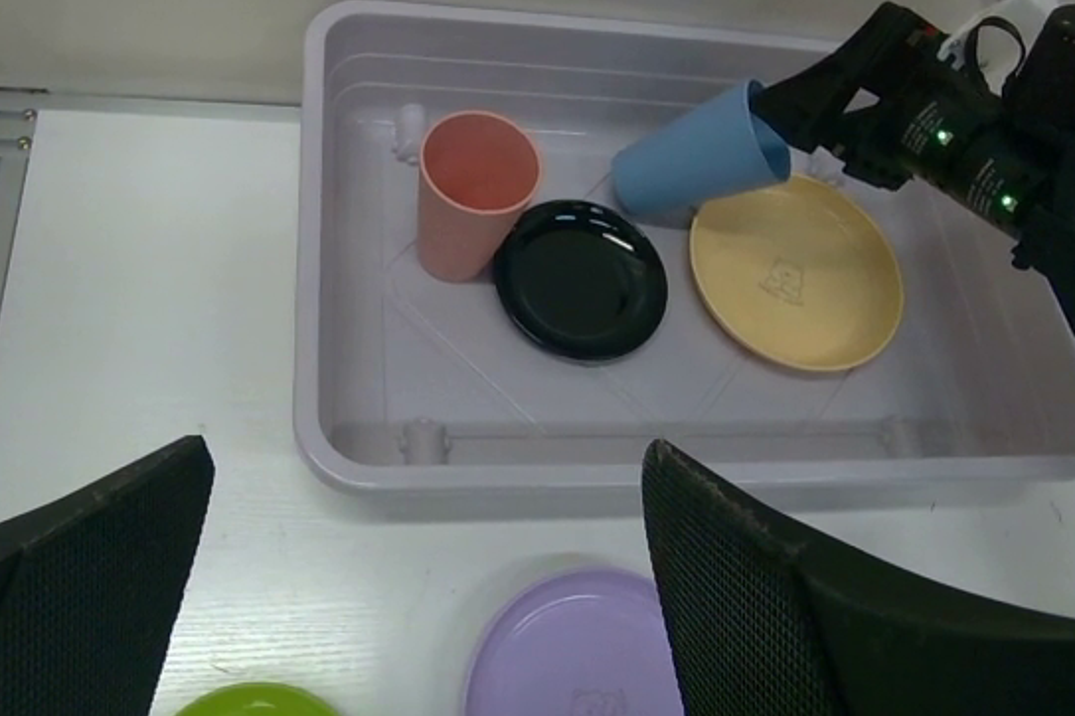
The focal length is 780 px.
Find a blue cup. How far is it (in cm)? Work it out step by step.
Position in the image: (718, 149)
Edges: (679, 119), (712, 197)
Apparent size = sqrt((712 - 679)**2 + (197 - 119)**2) = 85 px
Real size ~ 7.1 cm
Distance = focal length * real size / apparent size = 780 * 7.1 / 85 = 65.2 cm
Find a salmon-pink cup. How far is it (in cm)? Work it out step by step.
Position in the image: (481, 163)
Edges: (477, 274), (481, 114)
Apparent size = sqrt((481 - 477)**2 + (274 - 114)**2) = 160 px
Real size ~ 12.5 cm
Distance = focal length * real size / apparent size = 780 * 12.5 / 160 = 60.9 cm
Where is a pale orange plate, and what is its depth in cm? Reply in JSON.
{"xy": [797, 275], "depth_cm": 70.0}
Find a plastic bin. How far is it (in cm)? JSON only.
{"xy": [423, 394], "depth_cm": 60.7}
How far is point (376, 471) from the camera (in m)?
0.47
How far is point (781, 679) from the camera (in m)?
0.08
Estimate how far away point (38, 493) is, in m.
0.54
